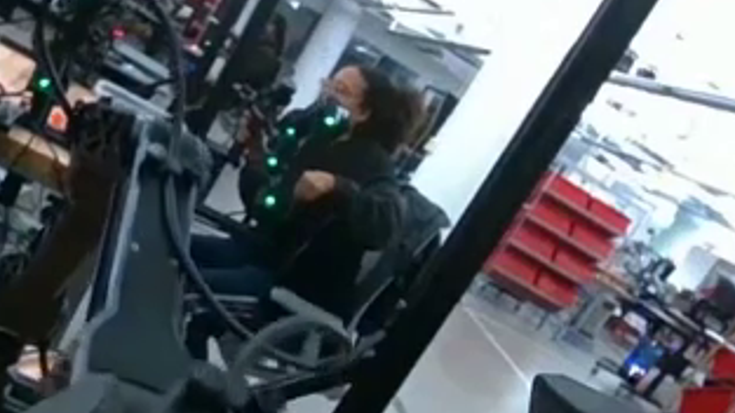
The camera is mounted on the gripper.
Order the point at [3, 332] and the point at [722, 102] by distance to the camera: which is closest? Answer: point at [3, 332]
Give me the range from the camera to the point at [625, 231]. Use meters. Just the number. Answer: 5.36
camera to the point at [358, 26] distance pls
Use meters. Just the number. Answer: 5.21
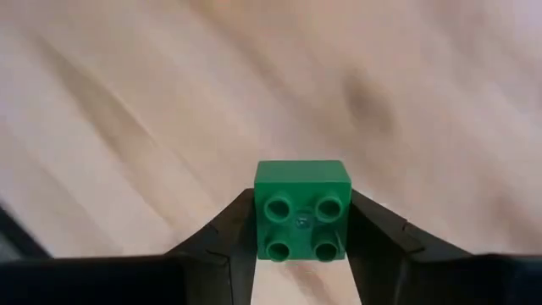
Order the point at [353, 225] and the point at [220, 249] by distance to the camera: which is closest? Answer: point at [220, 249]
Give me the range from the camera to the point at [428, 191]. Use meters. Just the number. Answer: 0.16
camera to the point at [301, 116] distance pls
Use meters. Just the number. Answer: 0.17
